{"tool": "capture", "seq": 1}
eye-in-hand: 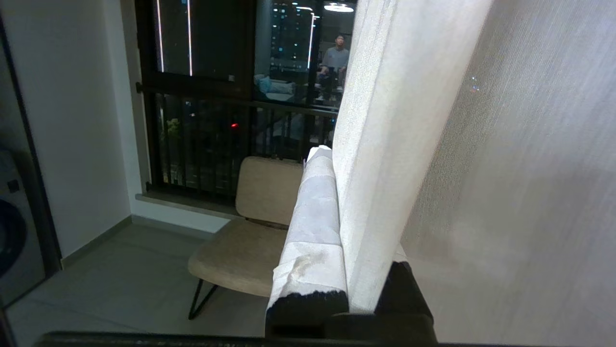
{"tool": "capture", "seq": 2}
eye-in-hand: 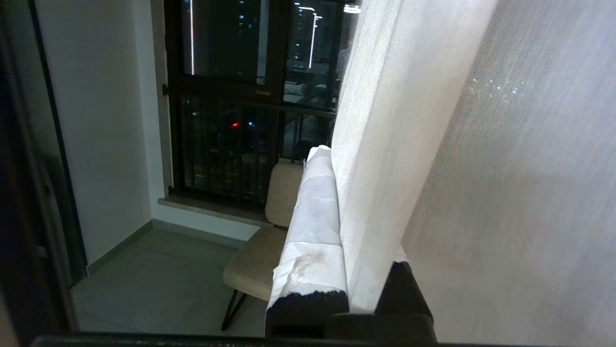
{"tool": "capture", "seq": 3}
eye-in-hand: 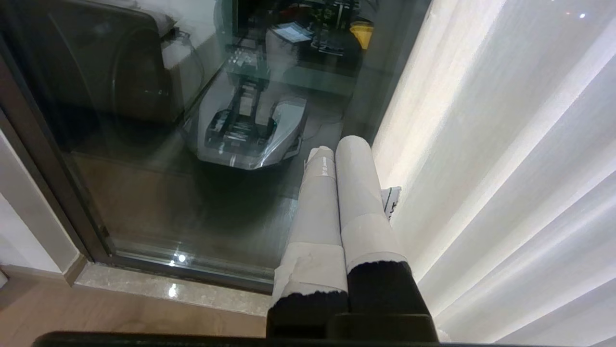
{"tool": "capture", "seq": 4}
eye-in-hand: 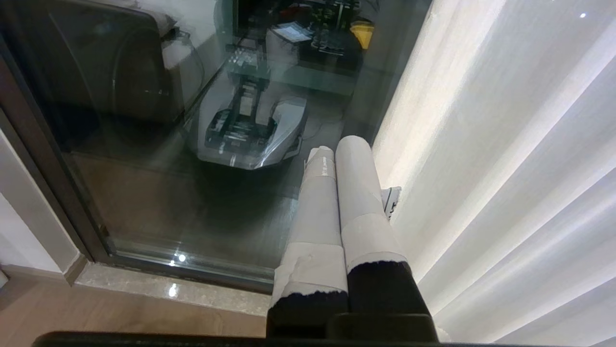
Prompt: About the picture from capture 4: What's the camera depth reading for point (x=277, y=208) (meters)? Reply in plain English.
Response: I'd estimate 0.83 m.

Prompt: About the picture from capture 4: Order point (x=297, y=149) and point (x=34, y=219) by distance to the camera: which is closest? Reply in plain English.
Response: The closer one is point (x=297, y=149).

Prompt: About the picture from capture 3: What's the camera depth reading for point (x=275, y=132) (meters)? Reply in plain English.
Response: The depth is 0.67 m.

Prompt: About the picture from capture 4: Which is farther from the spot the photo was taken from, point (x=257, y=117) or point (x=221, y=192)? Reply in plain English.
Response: Point (x=221, y=192) is the more distant one.

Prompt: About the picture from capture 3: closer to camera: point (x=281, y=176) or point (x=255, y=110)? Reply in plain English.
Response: Looks like point (x=255, y=110).

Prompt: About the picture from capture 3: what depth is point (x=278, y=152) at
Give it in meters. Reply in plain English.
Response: About 0.70 m from the camera.

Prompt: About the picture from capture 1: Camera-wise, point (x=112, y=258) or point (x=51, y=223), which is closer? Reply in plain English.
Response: That's point (x=51, y=223).

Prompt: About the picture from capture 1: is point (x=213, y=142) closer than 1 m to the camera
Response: No

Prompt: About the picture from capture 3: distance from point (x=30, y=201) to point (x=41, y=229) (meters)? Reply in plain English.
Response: ~0.11 m

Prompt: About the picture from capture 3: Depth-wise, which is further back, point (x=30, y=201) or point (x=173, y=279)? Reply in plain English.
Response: Point (x=173, y=279), by depth.

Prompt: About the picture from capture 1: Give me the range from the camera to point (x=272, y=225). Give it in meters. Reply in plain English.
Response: I'd say 1.84 m.

